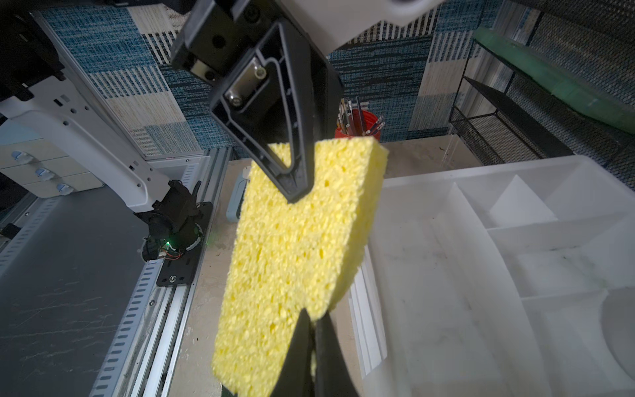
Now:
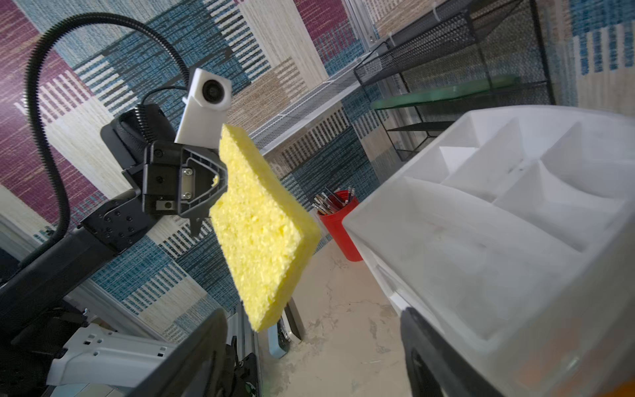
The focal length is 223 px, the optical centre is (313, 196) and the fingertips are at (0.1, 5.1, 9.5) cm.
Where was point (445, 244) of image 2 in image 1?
[437, 275]
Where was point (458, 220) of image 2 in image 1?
[466, 266]
